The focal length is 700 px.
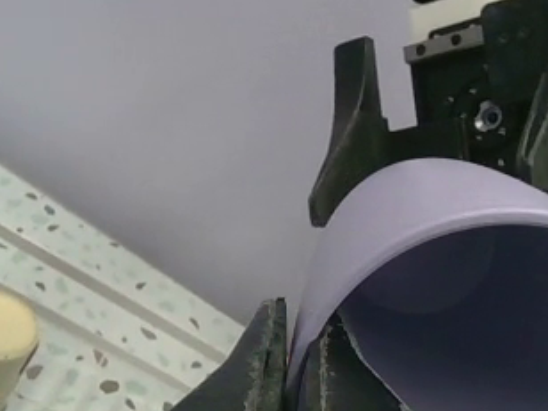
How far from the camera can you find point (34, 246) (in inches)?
30.36

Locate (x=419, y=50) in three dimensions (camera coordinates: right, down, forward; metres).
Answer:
(0.076, -0.081, 0.356)

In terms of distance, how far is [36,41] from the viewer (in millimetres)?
847

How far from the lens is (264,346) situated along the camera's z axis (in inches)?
4.45

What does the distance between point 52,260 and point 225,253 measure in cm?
21.7

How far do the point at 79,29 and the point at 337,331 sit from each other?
783mm

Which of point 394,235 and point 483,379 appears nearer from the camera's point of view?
point 394,235

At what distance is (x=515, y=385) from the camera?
17.2cm

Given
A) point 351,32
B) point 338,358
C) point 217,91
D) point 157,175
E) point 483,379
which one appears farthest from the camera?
point 157,175

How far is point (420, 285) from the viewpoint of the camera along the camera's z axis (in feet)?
0.699

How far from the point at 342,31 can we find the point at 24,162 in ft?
1.446

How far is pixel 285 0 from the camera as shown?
0.763 metres

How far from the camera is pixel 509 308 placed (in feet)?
0.626

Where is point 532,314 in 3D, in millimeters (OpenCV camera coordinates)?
(69, 29, 180)

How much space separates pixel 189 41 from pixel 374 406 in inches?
29.87

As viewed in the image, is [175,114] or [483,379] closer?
[483,379]

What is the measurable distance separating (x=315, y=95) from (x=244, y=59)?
91 mm

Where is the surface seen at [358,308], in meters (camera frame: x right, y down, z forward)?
(0.026, 0.031, 0.207)

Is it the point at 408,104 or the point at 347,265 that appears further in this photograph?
the point at 408,104

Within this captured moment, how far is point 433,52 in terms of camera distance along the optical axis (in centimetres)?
35.0

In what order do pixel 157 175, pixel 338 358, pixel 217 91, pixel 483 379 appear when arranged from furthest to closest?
1. pixel 157 175
2. pixel 217 91
3. pixel 483 379
4. pixel 338 358

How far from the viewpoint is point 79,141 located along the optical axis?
2.904ft

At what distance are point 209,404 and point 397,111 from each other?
0.724 metres
